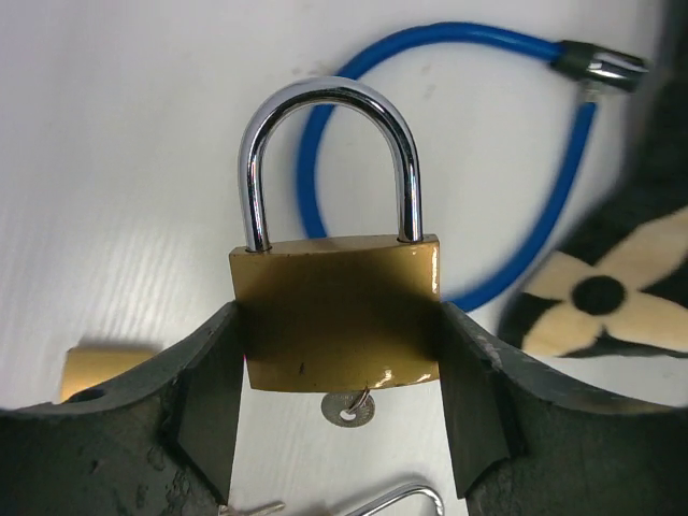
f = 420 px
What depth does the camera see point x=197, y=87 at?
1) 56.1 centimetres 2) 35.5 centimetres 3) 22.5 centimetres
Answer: 3
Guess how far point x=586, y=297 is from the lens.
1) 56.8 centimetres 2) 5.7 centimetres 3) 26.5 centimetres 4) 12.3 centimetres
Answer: 3
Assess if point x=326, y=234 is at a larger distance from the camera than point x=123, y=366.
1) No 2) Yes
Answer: 2
